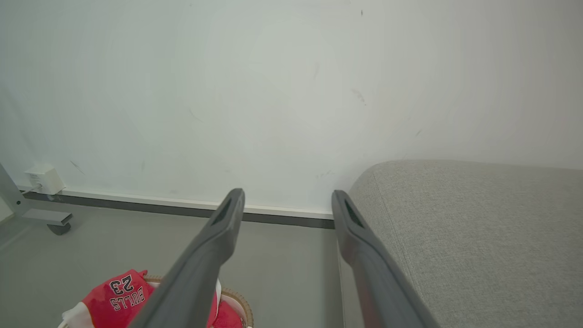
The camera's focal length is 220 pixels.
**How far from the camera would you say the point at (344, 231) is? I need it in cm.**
8 centimetres

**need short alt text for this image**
Gripper view of laundry basket beside grey upholstered furniture

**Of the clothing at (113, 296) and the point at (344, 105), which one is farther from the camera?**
the point at (344, 105)

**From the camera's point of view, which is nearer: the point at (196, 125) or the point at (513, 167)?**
the point at (513, 167)

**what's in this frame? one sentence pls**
A two-fingered gripper points toward a white wall, with a grey upholstered piece of furniture on the right and a basket holding a red jersey on the grey floor at lower left.

